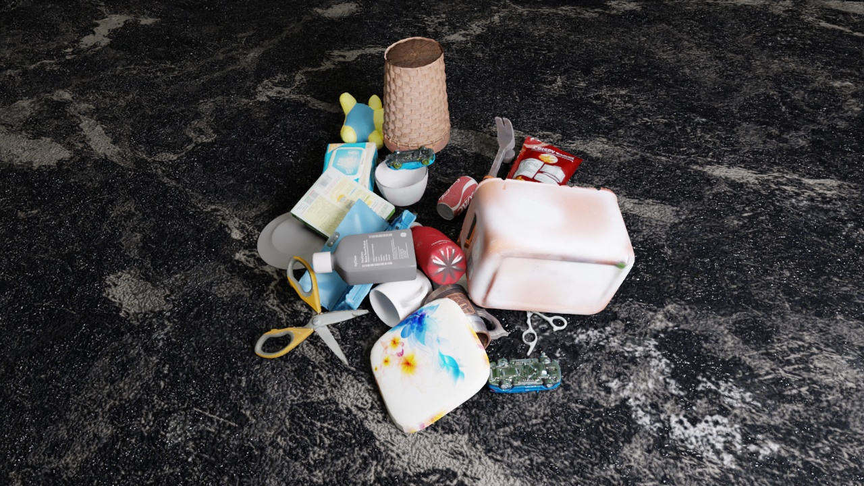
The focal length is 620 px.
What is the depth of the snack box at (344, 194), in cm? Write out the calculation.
Opposite edges: (321, 174), (388, 218)
True size ~ 16.3 cm
Apparent size = sqrt((388 - 321)**2 + (218 - 174)**2) = 80 px
Depth = focal length * true size / apparent size = 620 * 16.3 / 80 = 126.3 cm
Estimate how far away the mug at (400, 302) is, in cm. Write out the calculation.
Opposite edges: (375, 314), (425, 276)
True size ~ 11.1 cm
Apparent size = sqrt((425 - 375)**2 + (314 - 276)**2) = 63 px
Depth = focal length * true size / apparent size = 620 * 11.1 / 63 = 109.2 cm
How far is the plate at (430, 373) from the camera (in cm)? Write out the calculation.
Opposite edges: (381, 396), (475, 333)
True size ~ 18.2 cm
Apparent size = sqrt((475 - 381)**2 + (396 - 333)**2) = 113 px
Depth = focal length * true size / apparent size = 620 * 18.2 / 113 = 99.9 cm
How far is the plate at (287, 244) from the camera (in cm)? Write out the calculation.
Opposite edges: (264, 226), (310, 261)
True size ~ 11.9 cm
Apparent size = sqrt((310 - 264)**2 + (261 - 226)**2) = 58 px
Depth = focal length * true size / apparent size = 620 * 11.9 / 58 = 127.2 cm
